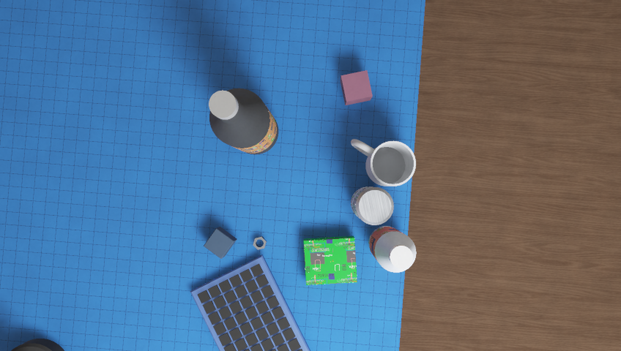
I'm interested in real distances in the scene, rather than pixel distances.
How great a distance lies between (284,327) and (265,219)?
0.175m

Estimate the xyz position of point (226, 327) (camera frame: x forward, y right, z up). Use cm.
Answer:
(87.5, -13.4, -24.3)

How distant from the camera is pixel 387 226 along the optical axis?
0.883 meters

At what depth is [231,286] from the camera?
34.60 inches

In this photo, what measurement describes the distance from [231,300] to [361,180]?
28.5 centimetres

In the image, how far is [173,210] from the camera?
89.7cm

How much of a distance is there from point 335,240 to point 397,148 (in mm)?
177

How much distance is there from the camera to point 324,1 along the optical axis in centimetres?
89.9

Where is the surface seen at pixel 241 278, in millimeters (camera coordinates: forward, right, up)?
(879, -111, -165)

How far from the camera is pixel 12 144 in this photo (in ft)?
2.966

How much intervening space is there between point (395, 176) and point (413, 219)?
766mm

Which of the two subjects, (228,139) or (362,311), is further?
(362,311)

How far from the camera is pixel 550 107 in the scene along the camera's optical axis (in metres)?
1.622

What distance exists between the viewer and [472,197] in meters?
1.621

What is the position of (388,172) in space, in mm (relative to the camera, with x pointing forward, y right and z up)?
(887, 126, 4)

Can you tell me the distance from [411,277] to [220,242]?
2.958 feet

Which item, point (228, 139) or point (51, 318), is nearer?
point (228, 139)

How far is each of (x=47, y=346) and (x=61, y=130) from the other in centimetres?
34.9

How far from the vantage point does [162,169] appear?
0.898 metres

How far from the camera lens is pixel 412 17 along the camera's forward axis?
895 millimetres
